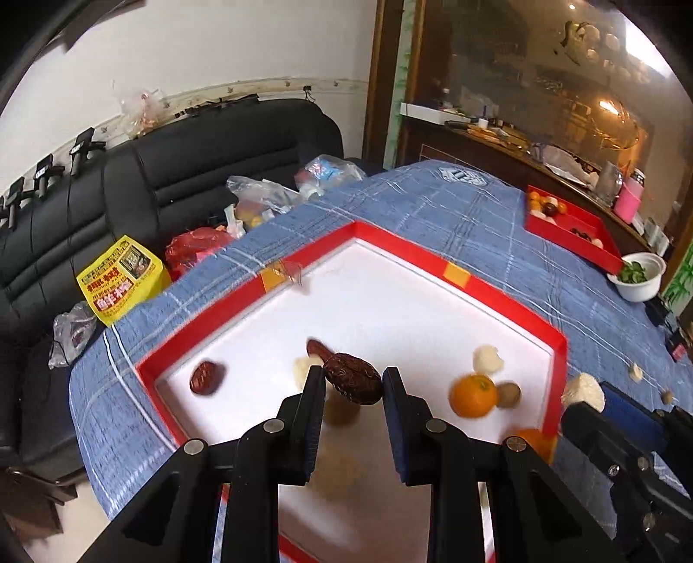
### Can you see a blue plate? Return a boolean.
false

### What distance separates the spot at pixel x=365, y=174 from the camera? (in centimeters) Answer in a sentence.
In camera coordinates, the spot at pixel x=365, y=174 has a depth of 92.0 centimetres.

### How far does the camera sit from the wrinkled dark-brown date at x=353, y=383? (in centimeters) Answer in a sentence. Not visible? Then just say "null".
Seen from the camera, the wrinkled dark-brown date at x=353, y=383 lies at a depth of 11.3 centimetres.

